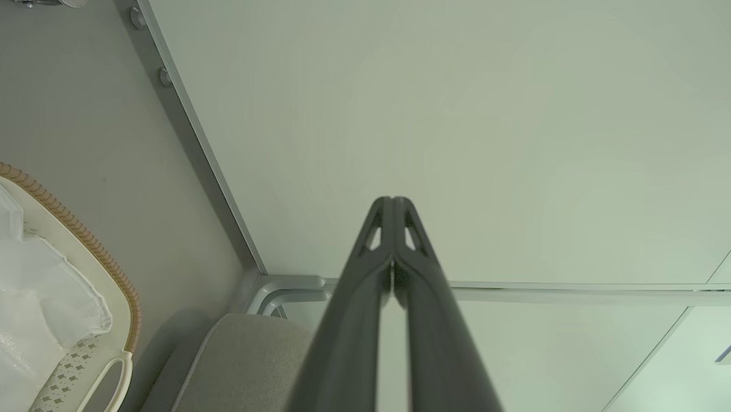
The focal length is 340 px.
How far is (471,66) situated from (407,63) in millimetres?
102

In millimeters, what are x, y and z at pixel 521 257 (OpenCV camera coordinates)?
(362, 119, 758)

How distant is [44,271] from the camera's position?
37.3 cm

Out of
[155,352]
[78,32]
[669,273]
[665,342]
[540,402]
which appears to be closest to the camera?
[78,32]

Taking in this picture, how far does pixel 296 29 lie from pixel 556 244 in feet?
2.210

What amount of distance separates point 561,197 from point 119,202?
803mm

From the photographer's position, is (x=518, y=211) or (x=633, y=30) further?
(x=518, y=211)

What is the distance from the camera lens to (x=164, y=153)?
0.668m

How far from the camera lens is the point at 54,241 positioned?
35.5 cm

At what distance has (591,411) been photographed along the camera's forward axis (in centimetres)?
119.9

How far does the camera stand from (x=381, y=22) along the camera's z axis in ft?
1.609

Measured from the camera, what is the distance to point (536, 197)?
645 millimetres

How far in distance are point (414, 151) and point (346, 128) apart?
13.5 centimetres

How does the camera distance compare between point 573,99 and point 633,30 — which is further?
point 573,99

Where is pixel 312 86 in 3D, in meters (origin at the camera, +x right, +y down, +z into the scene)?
(-0.090, -0.207, 0.569)

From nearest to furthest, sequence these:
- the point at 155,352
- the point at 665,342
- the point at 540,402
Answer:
the point at 155,352
the point at 665,342
the point at 540,402

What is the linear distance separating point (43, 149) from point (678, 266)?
1.200 m

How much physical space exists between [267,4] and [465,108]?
0.355m

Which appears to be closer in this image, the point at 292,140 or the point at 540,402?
the point at 292,140

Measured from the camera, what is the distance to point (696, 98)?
1.553 ft

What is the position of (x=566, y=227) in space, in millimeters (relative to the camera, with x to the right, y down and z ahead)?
(424, 45, 680)

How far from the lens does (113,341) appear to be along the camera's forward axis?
0.427 metres

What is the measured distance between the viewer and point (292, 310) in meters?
0.994
